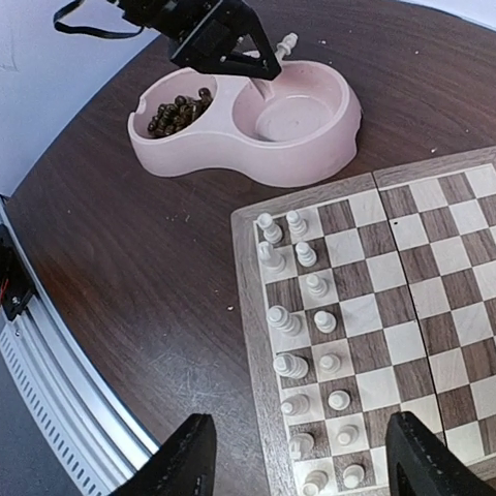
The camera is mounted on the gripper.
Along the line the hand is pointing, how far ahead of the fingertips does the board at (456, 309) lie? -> About 0.155 m.
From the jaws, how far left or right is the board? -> 0.127 m right.
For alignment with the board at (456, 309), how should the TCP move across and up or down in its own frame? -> 0.127 m right; 0.065 m down.
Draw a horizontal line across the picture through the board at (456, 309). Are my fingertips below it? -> Yes.
